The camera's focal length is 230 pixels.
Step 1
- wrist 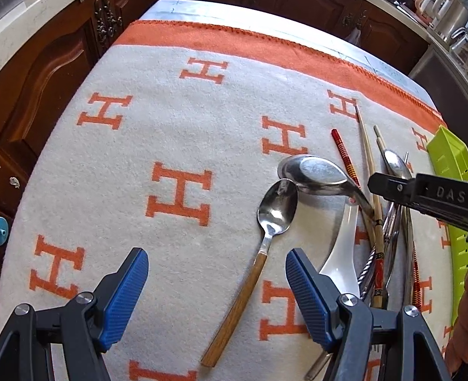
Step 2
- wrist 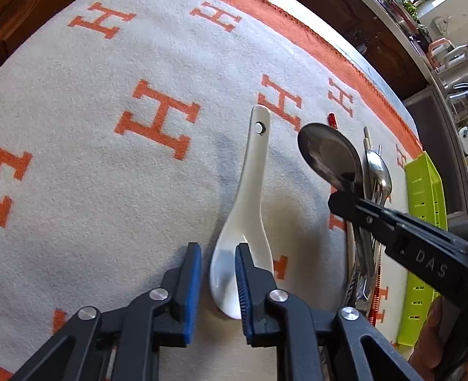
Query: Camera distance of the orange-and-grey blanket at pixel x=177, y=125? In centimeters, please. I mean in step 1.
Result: 19.5
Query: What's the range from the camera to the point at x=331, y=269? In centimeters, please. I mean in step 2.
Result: 17.4
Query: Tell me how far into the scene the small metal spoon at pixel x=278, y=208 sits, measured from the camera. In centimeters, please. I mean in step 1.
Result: 17.4
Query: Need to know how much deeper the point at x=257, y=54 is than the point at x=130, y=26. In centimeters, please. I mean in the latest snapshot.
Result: 5.7
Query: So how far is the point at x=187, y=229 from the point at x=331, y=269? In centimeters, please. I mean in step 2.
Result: 12.4
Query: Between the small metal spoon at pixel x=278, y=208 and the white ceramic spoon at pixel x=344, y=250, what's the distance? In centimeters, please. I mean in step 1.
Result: 6.9
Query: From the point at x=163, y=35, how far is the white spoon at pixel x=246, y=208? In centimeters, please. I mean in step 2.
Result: 15.2
